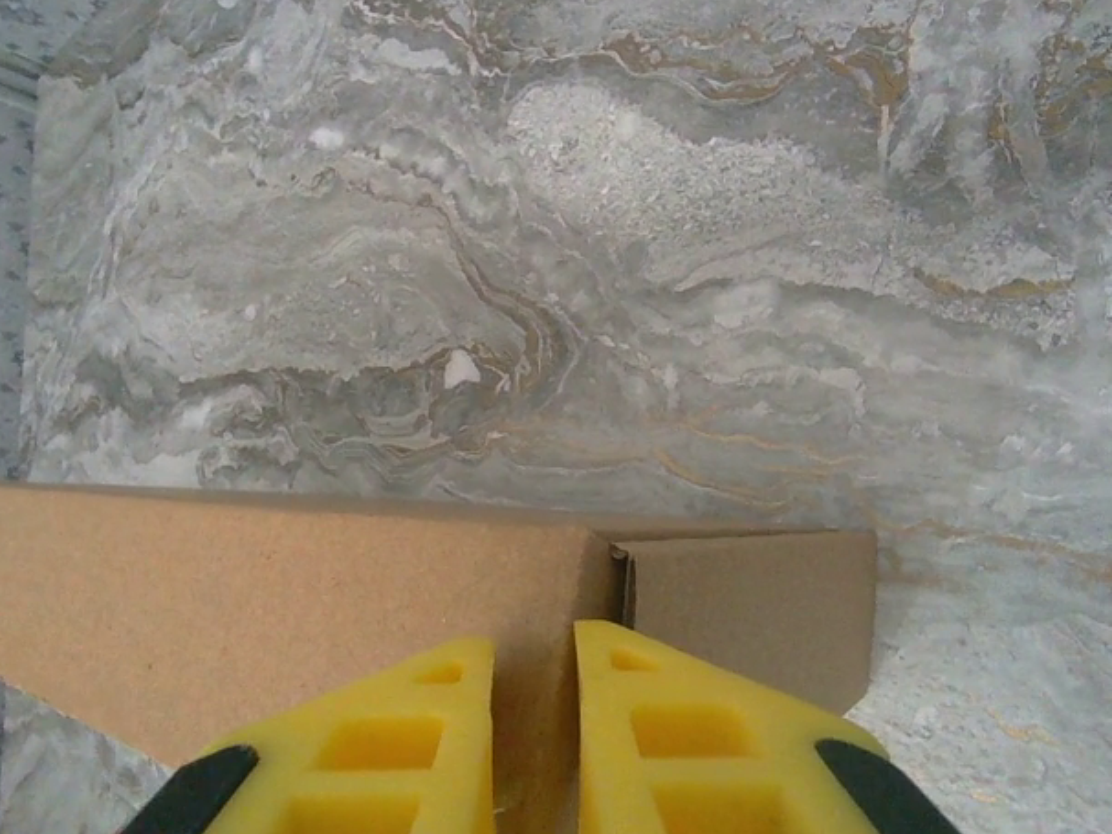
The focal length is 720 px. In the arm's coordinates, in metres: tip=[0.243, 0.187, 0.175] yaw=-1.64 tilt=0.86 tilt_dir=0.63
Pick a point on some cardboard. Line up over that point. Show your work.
Cardboard: at (169, 616)
Spot straight below the gripper: (536, 667)
Error right in the image ~ -0.086 m
Error up in the image ~ 0.001 m
Image right, in the arm's axes = (cos(yaw), sin(yaw)) = (cos(-1.64), sin(-1.64)) = (-0.069, -0.998)
Image up, in the arm's axes = (-sin(yaw), cos(yaw)) = (0.998, -0.069)
Move = error right * image right + error up * image up = -0.086 * (-0.069, -0.998) + 0.001 * (0.998, -0.069) = (0.007, 0.086) m
Goal = tip + move = (0.243, 0.187) + (0.007, 0.086) = (0.250, 0.273) m
Length of the move = sqrt(0.007**2 + 0.086**2) = 0.086 m
Lined up to begin with (within 0.02 m)? 0.086 >= 0.02, so no
